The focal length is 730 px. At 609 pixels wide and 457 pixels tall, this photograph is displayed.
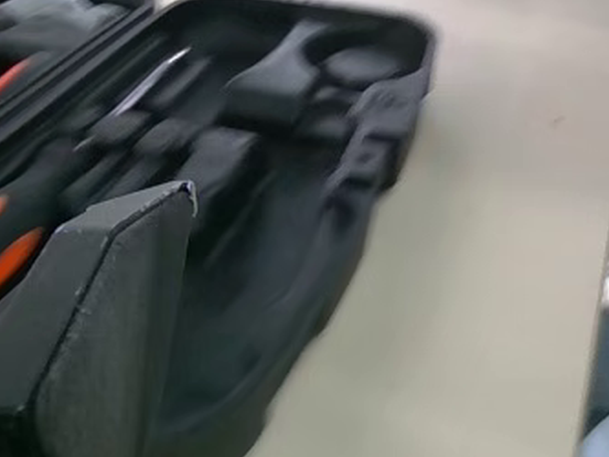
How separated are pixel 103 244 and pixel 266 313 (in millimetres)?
127

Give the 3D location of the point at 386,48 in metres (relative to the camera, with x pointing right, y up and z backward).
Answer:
(0.038, 0.084, -0.330)

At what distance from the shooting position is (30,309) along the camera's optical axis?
7.0 centimetres

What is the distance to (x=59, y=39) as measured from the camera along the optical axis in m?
0.34

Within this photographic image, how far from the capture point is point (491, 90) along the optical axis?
0.33 meters

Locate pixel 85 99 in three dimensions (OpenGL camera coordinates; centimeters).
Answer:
(-9.0, 5.4, -30.4)

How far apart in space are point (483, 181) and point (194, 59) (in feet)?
0.48

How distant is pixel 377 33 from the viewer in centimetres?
33.6

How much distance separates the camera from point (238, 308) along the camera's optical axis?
221 mm

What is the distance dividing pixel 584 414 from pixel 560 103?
0.17 meters

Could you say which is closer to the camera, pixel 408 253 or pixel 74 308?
pixel 74 308

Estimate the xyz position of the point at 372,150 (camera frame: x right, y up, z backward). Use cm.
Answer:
(2.4, 2.8, -25.4)

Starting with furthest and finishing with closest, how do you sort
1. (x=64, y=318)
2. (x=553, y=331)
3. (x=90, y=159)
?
(x=90, y=159)
(x=553, y=331)
(x=64, y=318)

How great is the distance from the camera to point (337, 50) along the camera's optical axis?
0.33 meters

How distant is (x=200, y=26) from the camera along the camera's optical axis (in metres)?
0.36

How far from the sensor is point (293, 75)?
0.30 metres

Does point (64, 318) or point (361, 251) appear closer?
point (64, 318)

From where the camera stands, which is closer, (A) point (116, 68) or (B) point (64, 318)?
(B) point (64, 318)

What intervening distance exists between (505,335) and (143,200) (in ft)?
0.51

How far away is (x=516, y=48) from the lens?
364 mm

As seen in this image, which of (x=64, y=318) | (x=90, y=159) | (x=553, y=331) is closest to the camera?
(x=64, y=318)

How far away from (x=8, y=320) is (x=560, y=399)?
0.560 ft

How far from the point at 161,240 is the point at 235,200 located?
16.5cm
